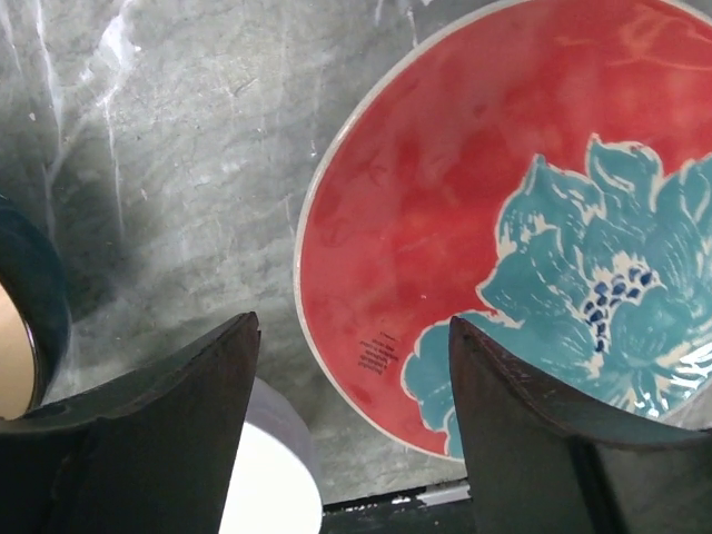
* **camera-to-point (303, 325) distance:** 206 millimeters
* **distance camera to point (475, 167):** 197 millimeters
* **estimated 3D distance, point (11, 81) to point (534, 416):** 222 millimeters
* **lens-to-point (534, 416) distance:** 72 millimeters
